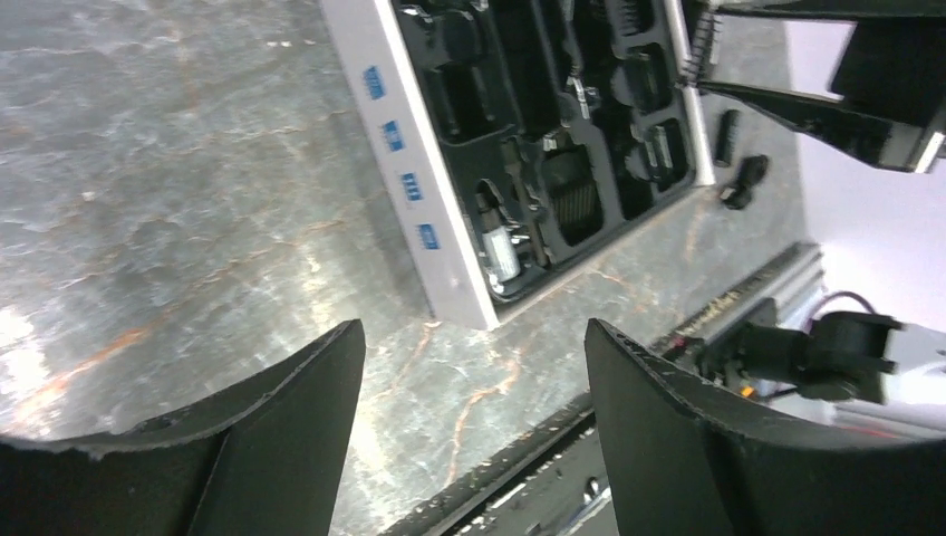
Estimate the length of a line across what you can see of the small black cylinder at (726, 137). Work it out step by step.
True size: about 7.0 cm
Endpoints: (721, 167), (731, 109)
Size in the image = sqrt((731 - 721)^2 + (167 - 109)^2) = 59 px
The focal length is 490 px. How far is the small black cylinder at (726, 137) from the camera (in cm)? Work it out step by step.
Distance from the camera = focal length * true size / size in the image = 490 * 7.0 / 59 = 58.1 cm
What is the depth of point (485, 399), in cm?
34.7
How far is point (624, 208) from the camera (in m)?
0.36
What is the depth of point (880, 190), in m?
0.68
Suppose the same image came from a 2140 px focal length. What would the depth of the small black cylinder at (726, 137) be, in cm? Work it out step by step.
Distance from the camera = focal length * true size / size in the image = 2140 * 7.0 / 59 = 253.9 cm
